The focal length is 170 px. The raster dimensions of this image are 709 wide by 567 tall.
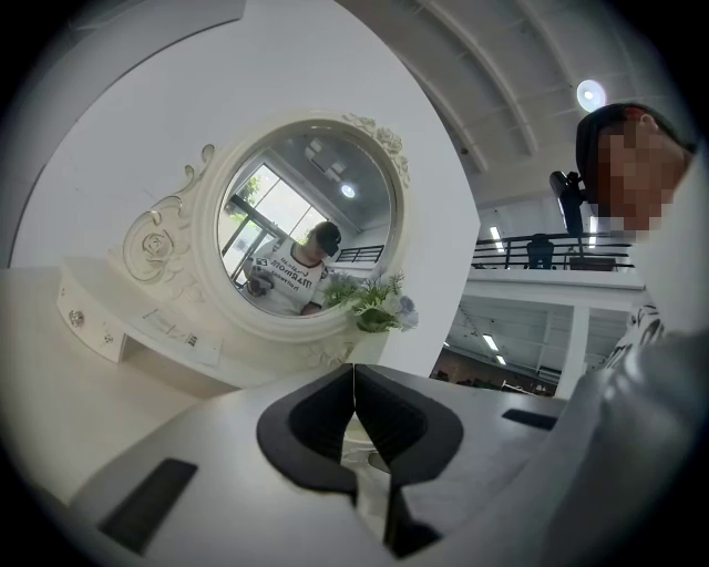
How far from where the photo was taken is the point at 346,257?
0.47 meters

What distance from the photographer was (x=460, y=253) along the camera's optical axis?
2.601 feet

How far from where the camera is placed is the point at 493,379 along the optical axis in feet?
12.71

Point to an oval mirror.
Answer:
(294, 238)

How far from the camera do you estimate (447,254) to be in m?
0.70

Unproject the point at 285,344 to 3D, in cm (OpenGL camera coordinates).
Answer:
(-15.8, -14.4, -36.1)

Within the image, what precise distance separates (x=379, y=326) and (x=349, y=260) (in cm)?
20.7

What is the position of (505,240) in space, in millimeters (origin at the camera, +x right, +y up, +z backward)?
(3121, 872, -2673)

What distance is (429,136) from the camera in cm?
62.5

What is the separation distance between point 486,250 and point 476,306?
1222mm

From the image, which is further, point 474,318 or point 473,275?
point 474,318

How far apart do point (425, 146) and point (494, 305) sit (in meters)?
3.06

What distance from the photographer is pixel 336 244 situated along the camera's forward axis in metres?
0.45

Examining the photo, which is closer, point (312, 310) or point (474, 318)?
point (312, 310)

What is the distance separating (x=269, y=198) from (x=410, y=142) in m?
0.60

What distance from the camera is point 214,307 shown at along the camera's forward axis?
27.8cm

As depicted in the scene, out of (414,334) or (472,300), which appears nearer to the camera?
(414,334)

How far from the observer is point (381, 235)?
1.741 ft
